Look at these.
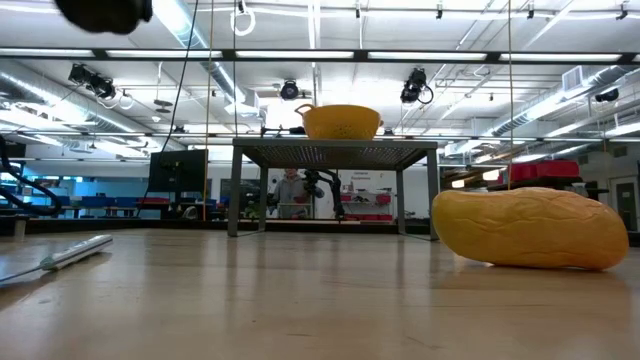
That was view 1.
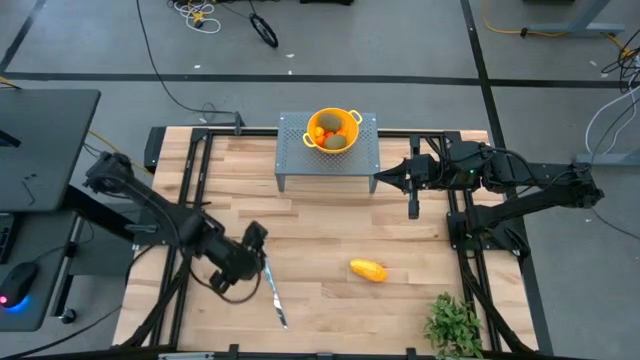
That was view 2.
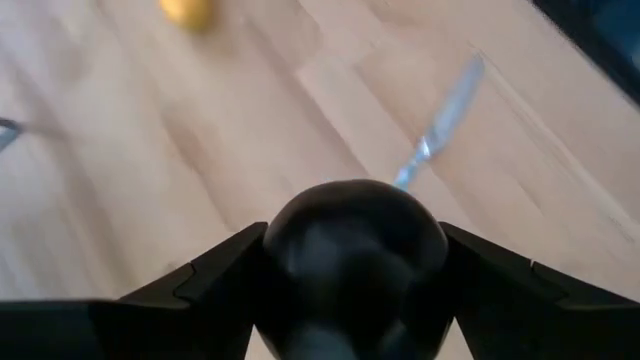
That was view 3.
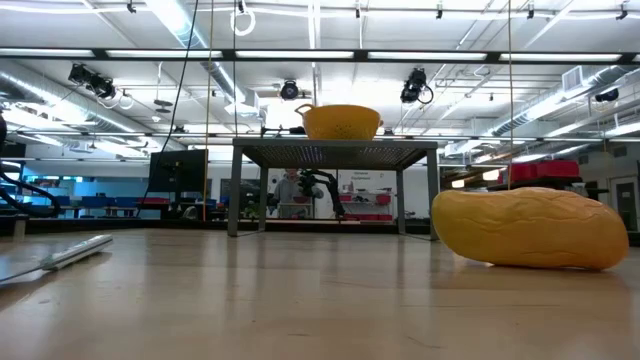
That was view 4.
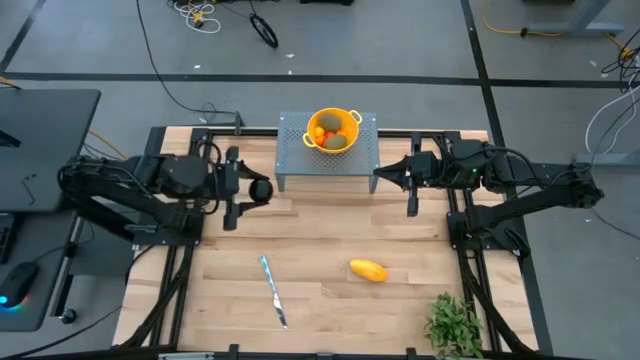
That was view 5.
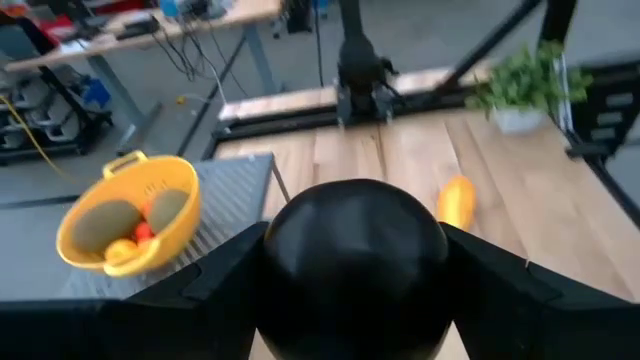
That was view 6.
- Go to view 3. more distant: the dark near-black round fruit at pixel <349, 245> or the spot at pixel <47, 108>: the spot at pixel <47, 108>
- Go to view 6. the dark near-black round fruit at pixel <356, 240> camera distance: 3 inches
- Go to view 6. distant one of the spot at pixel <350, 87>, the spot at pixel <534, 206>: the spot at pixel <350, 87>
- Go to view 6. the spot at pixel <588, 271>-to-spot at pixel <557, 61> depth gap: 4 inches
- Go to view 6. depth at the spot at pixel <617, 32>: 89 inches
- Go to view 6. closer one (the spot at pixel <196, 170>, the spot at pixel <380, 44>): the spot at pixel <196, 170>
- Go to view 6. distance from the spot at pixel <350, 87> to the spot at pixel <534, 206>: 16 inches
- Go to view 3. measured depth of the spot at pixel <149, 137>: 13 inches
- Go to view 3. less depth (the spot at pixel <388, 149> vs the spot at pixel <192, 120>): the spot at pixel <388, 149>
